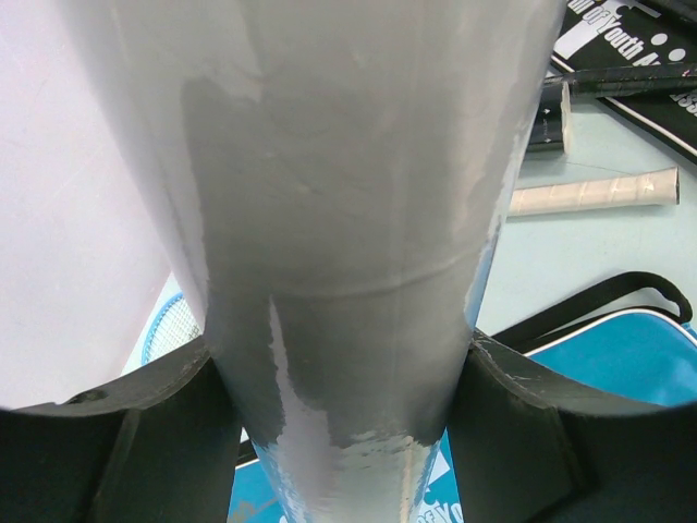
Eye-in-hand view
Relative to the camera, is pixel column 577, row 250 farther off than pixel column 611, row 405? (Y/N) Y
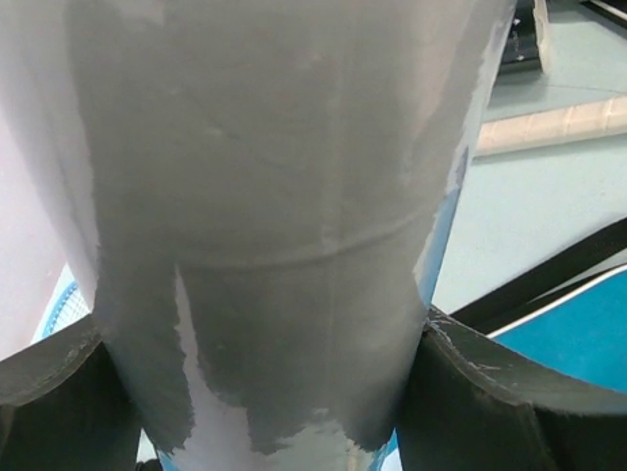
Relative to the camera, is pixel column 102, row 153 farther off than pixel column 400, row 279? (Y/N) N
